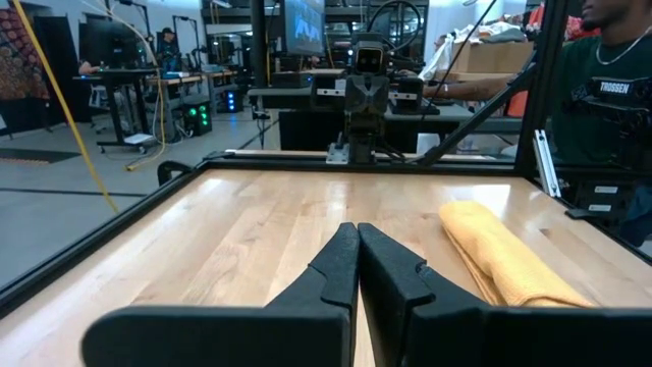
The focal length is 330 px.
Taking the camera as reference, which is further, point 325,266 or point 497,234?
point 497,234

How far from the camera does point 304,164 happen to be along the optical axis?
2.520 ft

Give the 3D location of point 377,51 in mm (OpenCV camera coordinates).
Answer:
(83, -232, 562)

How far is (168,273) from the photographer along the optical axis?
40.1 cm

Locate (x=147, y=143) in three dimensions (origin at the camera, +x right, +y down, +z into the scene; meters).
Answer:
(-2.290, -0.554, 4.137)

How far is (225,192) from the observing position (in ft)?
2.123

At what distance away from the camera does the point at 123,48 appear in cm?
373.0

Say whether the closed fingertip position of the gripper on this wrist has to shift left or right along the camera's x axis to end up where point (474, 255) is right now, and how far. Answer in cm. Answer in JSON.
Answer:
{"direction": "right", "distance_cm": 16.1}

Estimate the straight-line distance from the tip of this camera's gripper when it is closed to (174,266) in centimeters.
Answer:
37.7

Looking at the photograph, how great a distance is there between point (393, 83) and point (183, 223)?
0.422 m

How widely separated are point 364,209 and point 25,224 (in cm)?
269.1

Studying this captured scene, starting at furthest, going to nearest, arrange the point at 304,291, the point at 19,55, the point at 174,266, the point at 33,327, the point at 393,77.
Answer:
the point at 19,55
the point at 393,77
the point at 174,266
the point at 33,327
the point at 304,291

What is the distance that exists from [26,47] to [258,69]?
16.285 feet

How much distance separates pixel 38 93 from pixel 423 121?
5484 mm

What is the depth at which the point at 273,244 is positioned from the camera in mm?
468

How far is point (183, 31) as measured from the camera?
4.732 meters

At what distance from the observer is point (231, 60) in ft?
17.017

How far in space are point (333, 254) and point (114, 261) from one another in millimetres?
450

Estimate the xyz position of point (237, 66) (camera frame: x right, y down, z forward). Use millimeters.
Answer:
(-1448, -1916, 5238)

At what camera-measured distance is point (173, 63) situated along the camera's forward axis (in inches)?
178.43

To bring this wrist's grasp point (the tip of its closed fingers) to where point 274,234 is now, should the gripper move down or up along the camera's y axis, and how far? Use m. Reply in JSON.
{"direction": "down", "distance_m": 0.052}

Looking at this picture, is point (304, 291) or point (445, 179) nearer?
point (304, 291)

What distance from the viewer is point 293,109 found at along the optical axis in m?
1.184

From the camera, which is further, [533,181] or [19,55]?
[19,55]

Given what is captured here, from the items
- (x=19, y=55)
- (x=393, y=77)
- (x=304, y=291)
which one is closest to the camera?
(x=304, y=291)

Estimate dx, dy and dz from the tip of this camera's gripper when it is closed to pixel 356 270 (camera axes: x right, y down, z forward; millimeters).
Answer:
(-4, 0, -36)

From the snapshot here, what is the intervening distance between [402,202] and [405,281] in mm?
546
